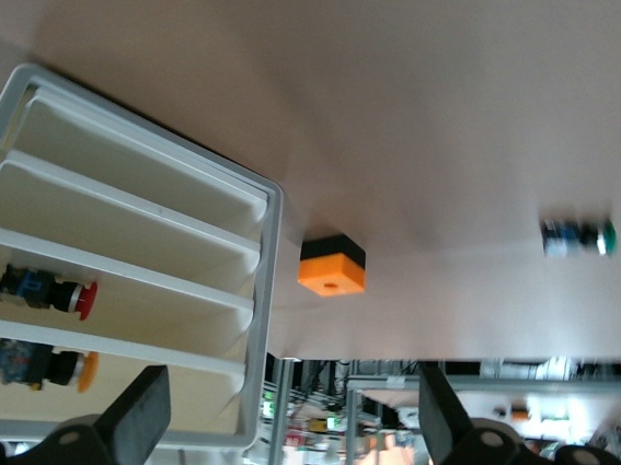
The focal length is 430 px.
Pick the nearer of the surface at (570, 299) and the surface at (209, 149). The surface at (209, 149).
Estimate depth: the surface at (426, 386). 13.8 cm.
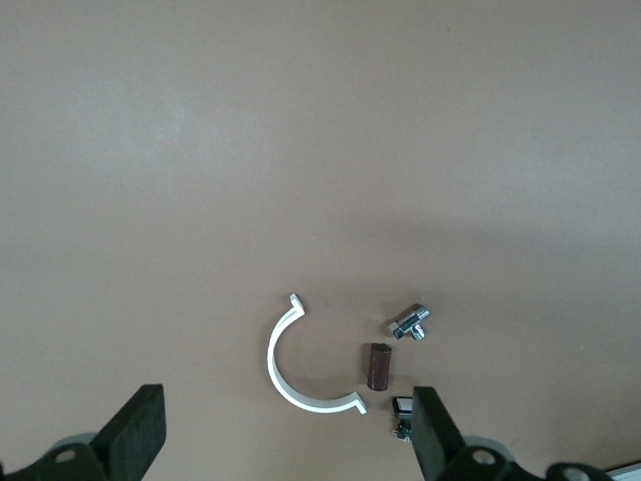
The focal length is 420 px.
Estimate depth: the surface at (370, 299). 59.3 cm.
